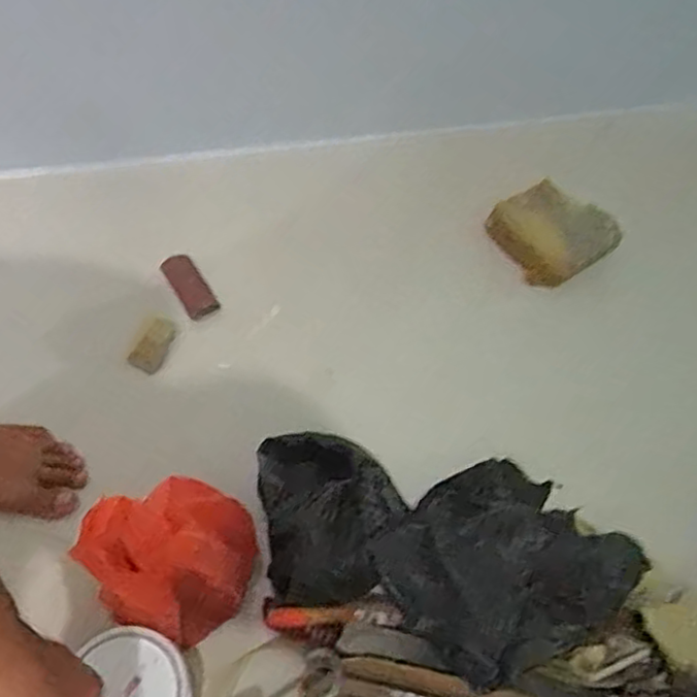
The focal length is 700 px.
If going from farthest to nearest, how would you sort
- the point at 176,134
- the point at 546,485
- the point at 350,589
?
the point at 176,134
the point at 546,485
the point at 350,589

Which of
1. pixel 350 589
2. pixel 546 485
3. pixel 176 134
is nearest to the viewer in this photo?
pixel 350 589

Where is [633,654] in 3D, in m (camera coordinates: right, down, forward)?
(0.278, 0.298, 0.686)

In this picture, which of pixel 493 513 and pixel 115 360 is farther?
pixel 115 360

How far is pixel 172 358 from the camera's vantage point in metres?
1.021

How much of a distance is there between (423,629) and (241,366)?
463mm

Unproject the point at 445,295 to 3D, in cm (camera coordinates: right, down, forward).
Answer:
(15.2, -8.3, 109.5)

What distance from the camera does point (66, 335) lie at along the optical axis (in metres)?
1.066

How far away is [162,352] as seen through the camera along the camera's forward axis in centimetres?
94.9

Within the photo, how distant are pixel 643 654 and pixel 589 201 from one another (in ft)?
2.003

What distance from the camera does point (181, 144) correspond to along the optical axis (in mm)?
1034

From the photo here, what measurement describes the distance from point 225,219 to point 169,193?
0.097 m

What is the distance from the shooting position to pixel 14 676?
1.277 feet

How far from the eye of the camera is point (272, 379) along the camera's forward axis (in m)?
0.998

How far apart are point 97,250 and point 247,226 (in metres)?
0.236

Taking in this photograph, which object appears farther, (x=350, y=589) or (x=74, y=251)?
(x=74, y=251)

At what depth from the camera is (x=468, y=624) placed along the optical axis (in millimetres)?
642

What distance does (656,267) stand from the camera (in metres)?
1.027

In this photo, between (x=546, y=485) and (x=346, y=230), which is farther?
(x=346, y=230)

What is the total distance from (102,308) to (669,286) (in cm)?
83.1

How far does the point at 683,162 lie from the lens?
33.60 inches

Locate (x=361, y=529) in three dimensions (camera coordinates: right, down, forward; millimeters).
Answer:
(13, 181, 702)

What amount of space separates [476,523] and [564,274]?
488mm
